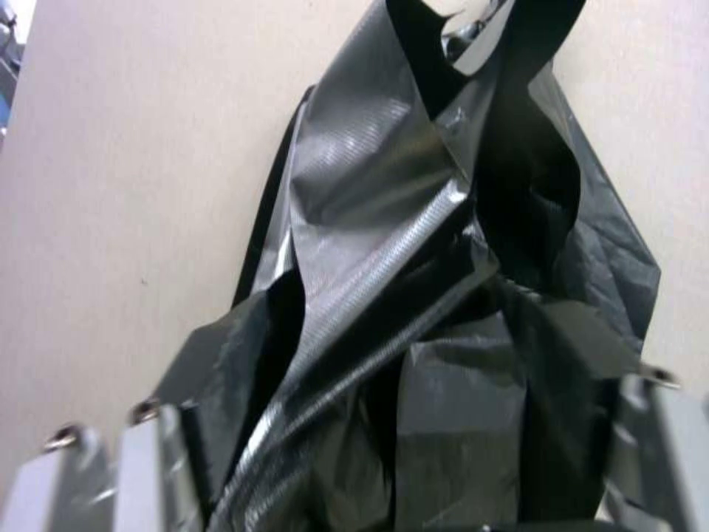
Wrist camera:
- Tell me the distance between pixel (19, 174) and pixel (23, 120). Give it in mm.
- 52 mm
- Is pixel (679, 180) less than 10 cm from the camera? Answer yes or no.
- No
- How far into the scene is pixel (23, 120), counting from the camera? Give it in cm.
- 45.7 cm
